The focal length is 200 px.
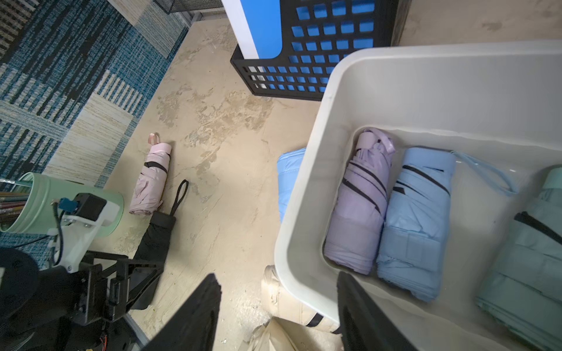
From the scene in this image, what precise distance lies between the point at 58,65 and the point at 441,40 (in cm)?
80.5

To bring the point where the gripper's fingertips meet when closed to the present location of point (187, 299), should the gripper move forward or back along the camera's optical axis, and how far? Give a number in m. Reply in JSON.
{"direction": "back", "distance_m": 0.019}

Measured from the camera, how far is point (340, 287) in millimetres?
92

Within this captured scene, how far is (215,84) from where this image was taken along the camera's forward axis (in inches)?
19.68

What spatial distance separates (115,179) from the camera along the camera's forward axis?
543 millimetres

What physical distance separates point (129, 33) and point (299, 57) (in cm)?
58.2

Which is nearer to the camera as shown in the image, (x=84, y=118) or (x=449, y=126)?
(x=449, y=126)

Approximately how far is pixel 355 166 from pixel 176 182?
0.383 m

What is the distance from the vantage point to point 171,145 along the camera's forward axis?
49.4 cm

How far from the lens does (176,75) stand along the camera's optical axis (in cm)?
58.7

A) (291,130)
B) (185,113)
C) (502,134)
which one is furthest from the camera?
(185,113)

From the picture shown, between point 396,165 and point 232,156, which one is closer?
point 396,165

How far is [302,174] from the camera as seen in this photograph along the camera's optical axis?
0.175m

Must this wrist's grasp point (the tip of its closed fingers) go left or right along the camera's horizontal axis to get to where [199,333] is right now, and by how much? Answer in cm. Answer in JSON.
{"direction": "left", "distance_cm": 3.0}

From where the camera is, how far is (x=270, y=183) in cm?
35.3

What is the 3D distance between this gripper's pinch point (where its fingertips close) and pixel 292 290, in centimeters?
6.3

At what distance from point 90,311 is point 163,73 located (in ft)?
2.193

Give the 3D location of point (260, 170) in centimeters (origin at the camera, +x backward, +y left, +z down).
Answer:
(-36.9, 3.3, -0.5)

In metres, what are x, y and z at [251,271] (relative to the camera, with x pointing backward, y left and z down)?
(-0.317, 0.042, 0.146)

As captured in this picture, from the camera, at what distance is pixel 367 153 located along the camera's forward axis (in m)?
0.250

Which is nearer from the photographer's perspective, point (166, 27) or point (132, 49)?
point (132, 49)

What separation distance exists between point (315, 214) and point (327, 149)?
0.205 feet

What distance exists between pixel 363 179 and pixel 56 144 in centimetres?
72.6

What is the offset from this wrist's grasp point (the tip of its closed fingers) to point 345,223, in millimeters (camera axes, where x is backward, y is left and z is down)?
(-134, -78, 3)

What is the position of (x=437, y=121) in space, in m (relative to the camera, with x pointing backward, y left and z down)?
(-0.226, -0.183, -0.056)

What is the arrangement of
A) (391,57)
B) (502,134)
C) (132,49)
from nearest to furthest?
(391,57), (502,134), (132,49)

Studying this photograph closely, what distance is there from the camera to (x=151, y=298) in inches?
14.48
